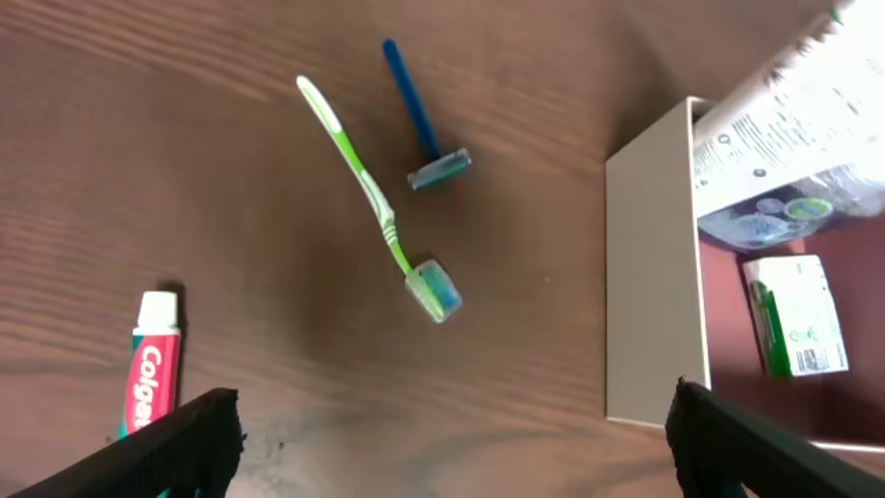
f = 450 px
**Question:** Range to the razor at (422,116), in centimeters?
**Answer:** 31.8cm or so.

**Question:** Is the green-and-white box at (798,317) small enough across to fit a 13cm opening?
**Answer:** Yes

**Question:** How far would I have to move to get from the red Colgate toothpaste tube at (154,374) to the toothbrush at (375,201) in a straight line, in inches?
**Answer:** Close to 6.1in.

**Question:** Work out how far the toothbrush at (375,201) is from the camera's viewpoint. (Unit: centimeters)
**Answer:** 29.1cm from the camera.

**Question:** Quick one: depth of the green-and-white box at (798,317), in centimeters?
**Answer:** About 32.2cm.

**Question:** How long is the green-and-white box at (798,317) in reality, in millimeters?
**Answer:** I'd say 86mm.

